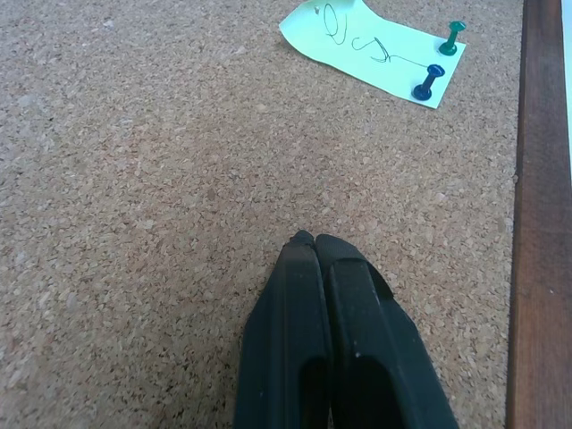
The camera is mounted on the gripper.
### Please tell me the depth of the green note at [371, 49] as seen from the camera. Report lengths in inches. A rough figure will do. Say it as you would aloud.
six inches

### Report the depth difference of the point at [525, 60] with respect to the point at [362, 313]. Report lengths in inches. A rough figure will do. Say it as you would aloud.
four inches

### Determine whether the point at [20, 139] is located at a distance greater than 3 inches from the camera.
yep

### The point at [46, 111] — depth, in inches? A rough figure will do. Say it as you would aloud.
five inches

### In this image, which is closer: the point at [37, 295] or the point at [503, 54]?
the point at [37, 295]

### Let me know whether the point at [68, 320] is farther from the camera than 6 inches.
nope

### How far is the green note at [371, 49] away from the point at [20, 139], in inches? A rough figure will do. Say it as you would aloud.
six inches

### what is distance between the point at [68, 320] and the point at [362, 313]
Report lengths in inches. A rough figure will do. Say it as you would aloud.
three inches

